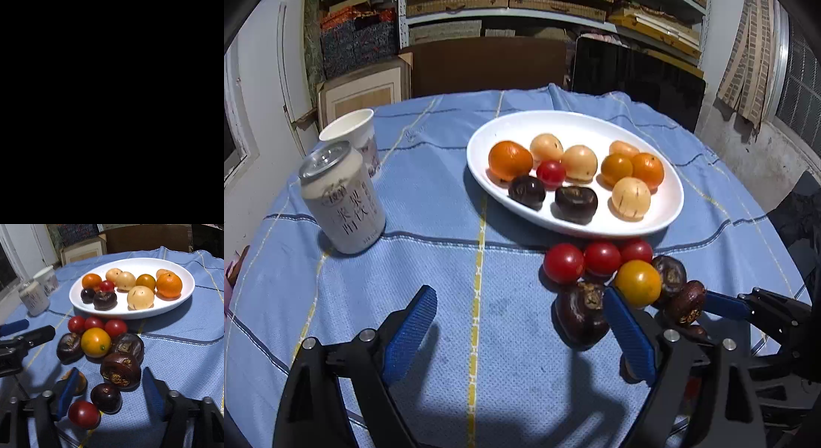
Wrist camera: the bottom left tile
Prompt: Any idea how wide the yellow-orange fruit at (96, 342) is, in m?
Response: ~0.04 m.

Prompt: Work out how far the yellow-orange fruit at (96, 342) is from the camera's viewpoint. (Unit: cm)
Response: ~14 cm.

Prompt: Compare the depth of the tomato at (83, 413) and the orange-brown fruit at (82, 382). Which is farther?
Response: The orange-brown fruit.

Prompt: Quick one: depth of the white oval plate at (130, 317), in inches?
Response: ~6 in.

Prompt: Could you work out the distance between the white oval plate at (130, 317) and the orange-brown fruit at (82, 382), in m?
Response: ~0.10 m.

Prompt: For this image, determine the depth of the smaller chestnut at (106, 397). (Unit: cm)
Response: ~10 cm.

